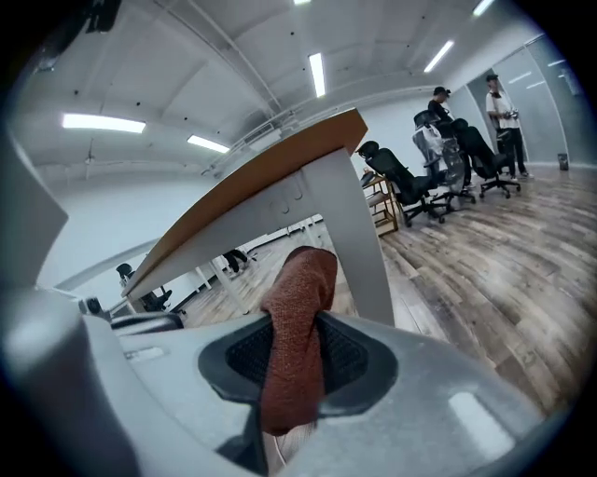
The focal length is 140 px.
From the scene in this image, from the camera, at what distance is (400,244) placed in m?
1.199

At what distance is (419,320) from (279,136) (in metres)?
4.664

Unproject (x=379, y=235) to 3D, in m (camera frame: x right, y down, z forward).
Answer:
(0.942, -0.060, 1.550)

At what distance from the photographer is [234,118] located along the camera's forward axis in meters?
2.622

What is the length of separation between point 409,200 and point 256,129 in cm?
360.0

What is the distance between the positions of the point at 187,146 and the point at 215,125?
891 mm

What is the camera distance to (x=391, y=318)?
0.561 feet

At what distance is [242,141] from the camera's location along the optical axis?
3180mm

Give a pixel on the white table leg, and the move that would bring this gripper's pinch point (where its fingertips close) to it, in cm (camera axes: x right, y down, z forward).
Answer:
(359, 234), offset (7.1, -5.9, 3.8)

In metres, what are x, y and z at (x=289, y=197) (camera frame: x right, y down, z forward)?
(-0.011, -0.046, 0.148)

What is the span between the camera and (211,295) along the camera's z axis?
2.221 metres

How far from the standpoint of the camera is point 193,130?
2.248 metres

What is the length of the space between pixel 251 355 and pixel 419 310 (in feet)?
2.830

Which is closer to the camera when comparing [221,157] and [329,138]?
[329,138]

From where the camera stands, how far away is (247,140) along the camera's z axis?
3199 millimetres

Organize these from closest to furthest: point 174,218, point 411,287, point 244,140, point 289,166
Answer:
1. point 289,166
2. point 411,287
3. point 174,218
4. point 244,140

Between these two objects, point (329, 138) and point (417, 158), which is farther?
point (417, 158)

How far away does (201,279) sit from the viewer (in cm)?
294.5

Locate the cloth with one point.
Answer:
(297, 318)
